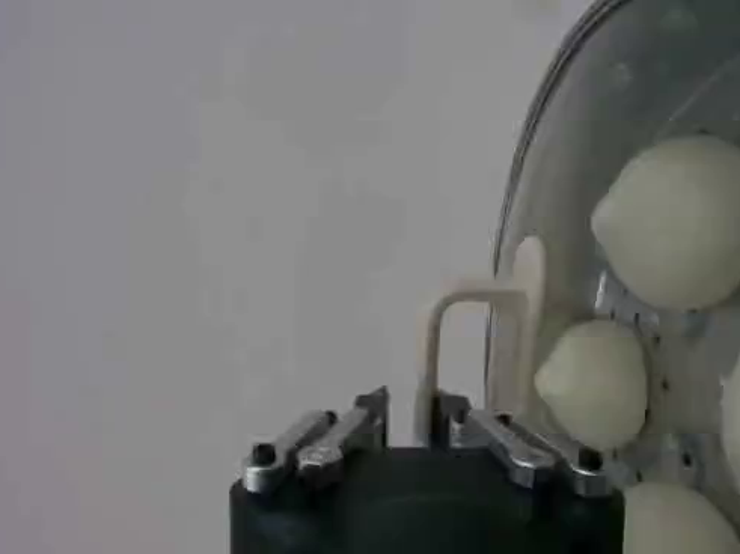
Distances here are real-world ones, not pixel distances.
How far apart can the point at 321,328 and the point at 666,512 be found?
0.39m

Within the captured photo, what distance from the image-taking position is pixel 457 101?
520 mm

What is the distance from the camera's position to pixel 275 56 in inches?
20.53

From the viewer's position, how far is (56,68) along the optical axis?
52.7 cm

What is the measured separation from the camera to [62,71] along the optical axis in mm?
527

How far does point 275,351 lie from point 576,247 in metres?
0.35

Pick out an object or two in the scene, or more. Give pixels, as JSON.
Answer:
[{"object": "cover", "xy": [543, 226]}]

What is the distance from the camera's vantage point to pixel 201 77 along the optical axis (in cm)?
52.4

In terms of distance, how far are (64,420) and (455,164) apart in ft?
1.67

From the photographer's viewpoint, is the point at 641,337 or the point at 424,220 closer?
the point at 641,337

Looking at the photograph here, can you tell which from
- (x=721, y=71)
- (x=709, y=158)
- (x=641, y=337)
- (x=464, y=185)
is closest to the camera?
(x=709, y=158)

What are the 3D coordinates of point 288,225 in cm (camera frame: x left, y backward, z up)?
(8.6, -53.2, 5.5)

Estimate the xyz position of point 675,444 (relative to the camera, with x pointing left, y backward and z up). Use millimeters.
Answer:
(-151, -235, -83)

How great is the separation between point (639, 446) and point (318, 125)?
0.41 m

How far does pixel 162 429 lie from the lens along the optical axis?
0.56m

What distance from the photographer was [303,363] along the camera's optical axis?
0.54 m

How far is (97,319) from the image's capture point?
1.805 feet

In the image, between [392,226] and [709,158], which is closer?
[709,158]
